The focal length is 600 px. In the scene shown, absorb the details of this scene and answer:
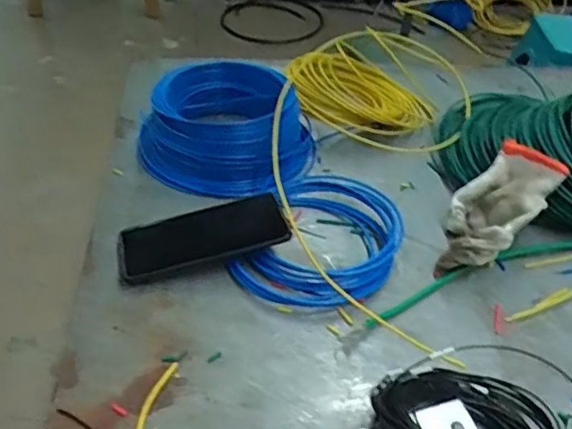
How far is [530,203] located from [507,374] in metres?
0.177

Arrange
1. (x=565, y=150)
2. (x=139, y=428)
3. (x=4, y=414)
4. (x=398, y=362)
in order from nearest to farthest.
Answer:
(x=139, y=428)
(x=398, y=362)
(x=565, y=150)
(x=4, y=414)

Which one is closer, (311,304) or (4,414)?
(311,304)

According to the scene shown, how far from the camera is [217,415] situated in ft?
1.526

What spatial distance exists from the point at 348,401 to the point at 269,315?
0.106 metres

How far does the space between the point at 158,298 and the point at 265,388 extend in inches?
5.07

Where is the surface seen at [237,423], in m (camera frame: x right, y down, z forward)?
(-0.037, 0.160, 0.460)

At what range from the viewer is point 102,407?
45.6 cm

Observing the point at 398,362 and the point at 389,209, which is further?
the point at 389,209

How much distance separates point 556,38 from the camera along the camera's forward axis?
68.12 inches

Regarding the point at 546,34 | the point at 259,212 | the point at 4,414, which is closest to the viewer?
the point at 259,212

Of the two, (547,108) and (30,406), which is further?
(30,406)

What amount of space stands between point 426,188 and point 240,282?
27.1cm

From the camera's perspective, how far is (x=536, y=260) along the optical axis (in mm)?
634

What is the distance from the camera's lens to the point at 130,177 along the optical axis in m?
0.681

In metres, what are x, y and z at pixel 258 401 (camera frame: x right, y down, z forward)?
(-0.022, 0.149, 0.480)

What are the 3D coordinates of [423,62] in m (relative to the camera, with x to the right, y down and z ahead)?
(0.210, -0.232, 0.930)

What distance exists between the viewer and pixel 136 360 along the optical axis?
48.2 centimetres

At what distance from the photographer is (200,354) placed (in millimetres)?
501

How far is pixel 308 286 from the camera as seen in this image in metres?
0.566

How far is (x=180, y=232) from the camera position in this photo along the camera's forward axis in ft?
1.999

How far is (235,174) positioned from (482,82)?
0.446 m
